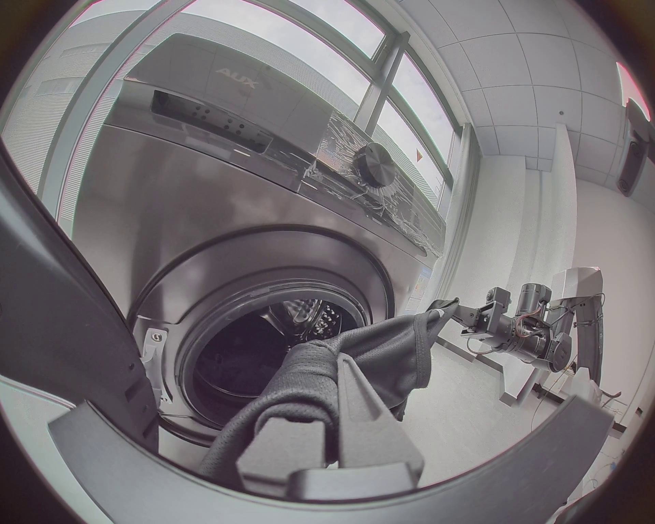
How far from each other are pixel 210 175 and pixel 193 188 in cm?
1.9

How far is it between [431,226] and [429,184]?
1.78m

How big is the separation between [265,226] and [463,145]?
8.793 feet

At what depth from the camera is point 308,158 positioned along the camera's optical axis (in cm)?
16.2

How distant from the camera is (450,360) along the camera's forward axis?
61.35 inches

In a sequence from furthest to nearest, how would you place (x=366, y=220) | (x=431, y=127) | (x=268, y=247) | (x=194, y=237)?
(x=431, y=127) → (x=366, y=220) → (x=268, y=247) → (x=194, y=237)

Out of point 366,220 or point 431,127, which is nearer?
point 366,220

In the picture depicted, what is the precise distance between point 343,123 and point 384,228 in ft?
0.50

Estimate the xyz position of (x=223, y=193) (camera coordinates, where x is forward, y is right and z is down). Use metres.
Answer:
(0.138, -0.092, -0.060)

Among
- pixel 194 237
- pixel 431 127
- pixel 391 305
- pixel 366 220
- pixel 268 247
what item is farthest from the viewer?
pixel 431 127

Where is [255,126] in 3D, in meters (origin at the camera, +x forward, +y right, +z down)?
(0.126, -0.063, -0.119)

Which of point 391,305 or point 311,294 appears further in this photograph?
point 391,305

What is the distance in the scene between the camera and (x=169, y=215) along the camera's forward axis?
11.9cm

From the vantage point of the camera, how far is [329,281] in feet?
0.79

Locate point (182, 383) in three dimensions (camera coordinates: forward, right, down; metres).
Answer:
(0.157, -0.183, 0.155)

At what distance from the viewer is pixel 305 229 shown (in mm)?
194

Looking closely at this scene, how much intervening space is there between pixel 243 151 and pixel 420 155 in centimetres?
188.2

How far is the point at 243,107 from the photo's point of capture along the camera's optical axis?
0.11 m

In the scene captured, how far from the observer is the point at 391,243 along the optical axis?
27.1 centimetres

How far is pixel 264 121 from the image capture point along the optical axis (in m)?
0.13

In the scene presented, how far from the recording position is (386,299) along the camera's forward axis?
1.044ft

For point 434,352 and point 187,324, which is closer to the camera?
point 187,324

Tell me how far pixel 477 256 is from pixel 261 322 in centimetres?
249.6
